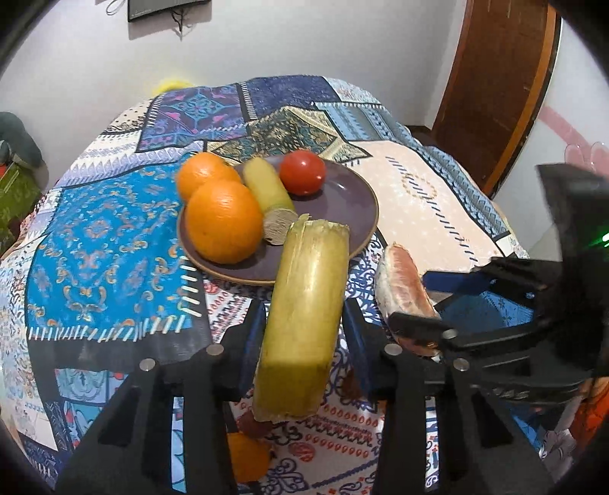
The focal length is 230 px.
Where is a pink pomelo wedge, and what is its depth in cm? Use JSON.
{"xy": [403, 289], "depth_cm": 16.2}
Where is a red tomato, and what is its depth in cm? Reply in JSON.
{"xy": [302, 172], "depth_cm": 22.3}
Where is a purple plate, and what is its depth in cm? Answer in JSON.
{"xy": [342, 202], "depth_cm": 23.8}
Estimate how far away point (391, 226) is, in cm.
23.3
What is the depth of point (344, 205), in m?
0.234
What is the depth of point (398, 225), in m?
0.235
